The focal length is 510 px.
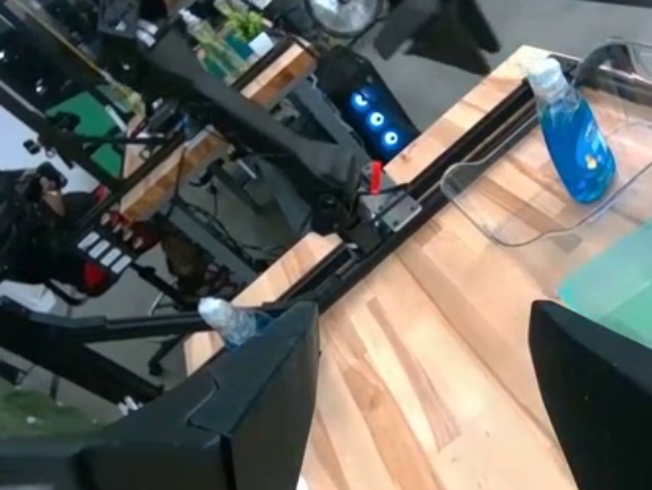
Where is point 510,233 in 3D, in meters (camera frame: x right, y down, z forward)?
(0.220, -0.014, 0.589)

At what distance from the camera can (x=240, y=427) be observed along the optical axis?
0.06m

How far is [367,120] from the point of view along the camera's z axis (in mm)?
2240

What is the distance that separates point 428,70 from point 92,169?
1.86 m

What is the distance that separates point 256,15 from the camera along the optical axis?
1828mm

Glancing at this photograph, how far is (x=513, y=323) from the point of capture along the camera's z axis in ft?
1.68

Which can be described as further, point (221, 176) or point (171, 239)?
point (221, 176)

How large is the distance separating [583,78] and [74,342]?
2.358 feet

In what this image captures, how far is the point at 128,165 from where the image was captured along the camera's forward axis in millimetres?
1865

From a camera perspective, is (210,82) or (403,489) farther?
(210,82)

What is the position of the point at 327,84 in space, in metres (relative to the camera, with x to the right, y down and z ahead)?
(0.012, -0.670, 2.151)

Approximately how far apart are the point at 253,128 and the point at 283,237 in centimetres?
193.6

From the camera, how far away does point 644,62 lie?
54.0cm

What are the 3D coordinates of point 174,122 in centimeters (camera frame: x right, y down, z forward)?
(-46.6, -38.2, 166.1)

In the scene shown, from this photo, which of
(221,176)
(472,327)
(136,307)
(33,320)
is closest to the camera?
(472,327)

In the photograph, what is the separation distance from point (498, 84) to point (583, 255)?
0.39 metres

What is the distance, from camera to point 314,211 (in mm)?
663

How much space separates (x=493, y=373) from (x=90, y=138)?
1.72 m

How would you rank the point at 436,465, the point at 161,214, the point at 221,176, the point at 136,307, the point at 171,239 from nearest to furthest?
the point at 436,465 → the point at 161,214 → the point at 171,239 → the point at 136,307 → the point at 221,176

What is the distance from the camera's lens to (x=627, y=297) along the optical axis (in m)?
0.45

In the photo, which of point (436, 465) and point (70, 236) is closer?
point (436, 465)

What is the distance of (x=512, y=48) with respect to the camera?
2.46m

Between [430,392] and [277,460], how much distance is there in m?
0.48
